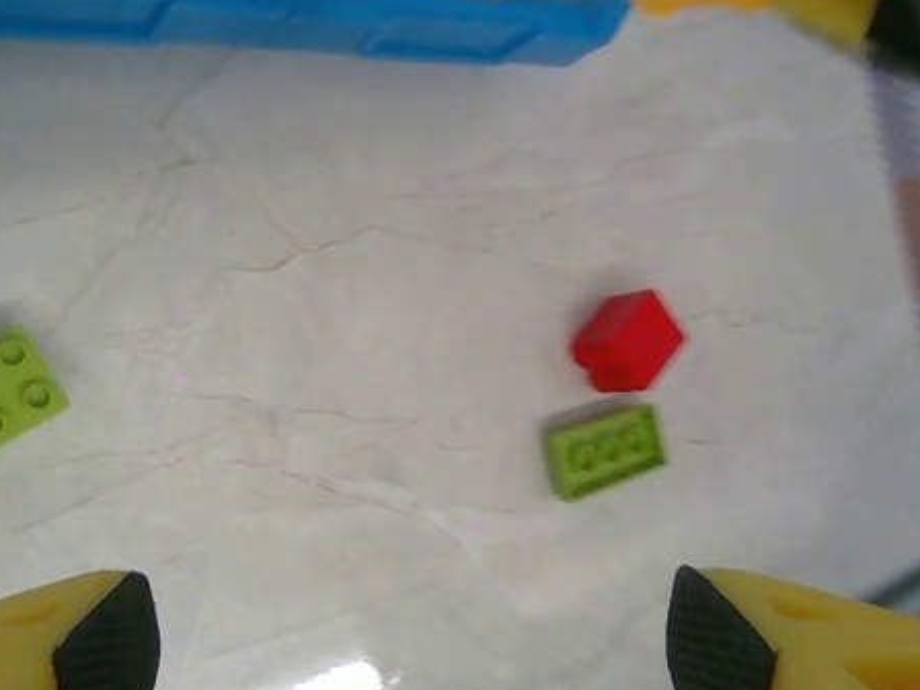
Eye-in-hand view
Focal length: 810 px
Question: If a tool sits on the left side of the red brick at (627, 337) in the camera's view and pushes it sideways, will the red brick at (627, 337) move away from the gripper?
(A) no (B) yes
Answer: (B)

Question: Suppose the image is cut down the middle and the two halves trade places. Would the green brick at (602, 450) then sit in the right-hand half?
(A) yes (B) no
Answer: (B)

